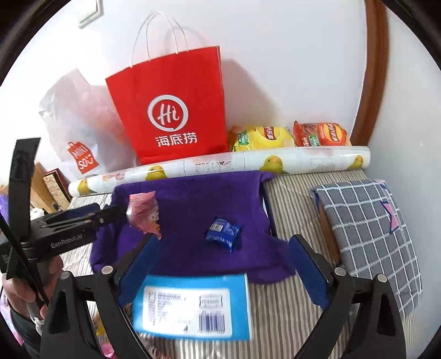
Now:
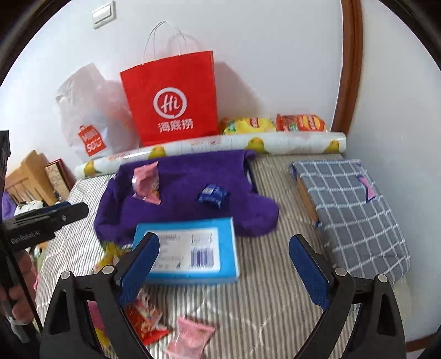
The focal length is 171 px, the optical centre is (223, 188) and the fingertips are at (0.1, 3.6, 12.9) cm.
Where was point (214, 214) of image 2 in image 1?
[224, 260]
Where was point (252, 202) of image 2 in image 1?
[268, 243]
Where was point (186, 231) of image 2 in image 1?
[192, 290]
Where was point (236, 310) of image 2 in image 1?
out of view
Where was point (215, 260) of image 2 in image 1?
[226, 326]
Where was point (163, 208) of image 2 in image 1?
[164, 248]
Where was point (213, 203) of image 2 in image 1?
[224, 244]
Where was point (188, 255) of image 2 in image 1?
[196, 319]
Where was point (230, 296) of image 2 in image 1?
[241, 350]
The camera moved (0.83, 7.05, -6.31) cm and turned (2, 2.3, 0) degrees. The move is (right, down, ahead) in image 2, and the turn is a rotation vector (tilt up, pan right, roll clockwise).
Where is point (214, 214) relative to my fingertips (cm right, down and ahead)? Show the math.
Match in image 1: (224, 260)
Lens distortion: small
With the camera's turn undone = (224, 260) rotated by (-2, -2.3, 0) degrees = (217, 267)
Shift in y = 267 − 214 = 53 px
Pixels from centre = 267 − 188 = 79 px
Depth = (focal length × move down − pixels from centre × move ahead) ÷ shift = (171 × 7.05 − 79 × (-6.31)) ÷ 53 = (1205.55 − (-498.49)) ÷ 53 = 1704.04 ÷ 53 = 32.2 cm
Right of the camera ≈ -1.9 cm
Down from the camera ≈ 5.0 cm
From the fingertips = (right, down, depth) − fingertips = (-1.9, 5.0, 32.2) − (0.1, 3.6, 12.9) = (-2.0, 1.4, 19.3) cm
Between the fingers? no
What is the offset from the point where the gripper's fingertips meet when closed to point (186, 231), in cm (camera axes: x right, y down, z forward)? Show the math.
Match in image 1: (192, 290)
Lens distortion: too large to triangulate
Depth by eye ≈ 23.8 cm
Right of the camera ≈ -5.5 cm
Down from the camera ≈ 6.3 cm
From the fingertips = (right, down, depth) − fingertips = (-5.5, 6.3, 23.8) − (0.1, 3.6, 12.9) = (-5.6, 2.7, 10.9) cm
Between the fingers? no
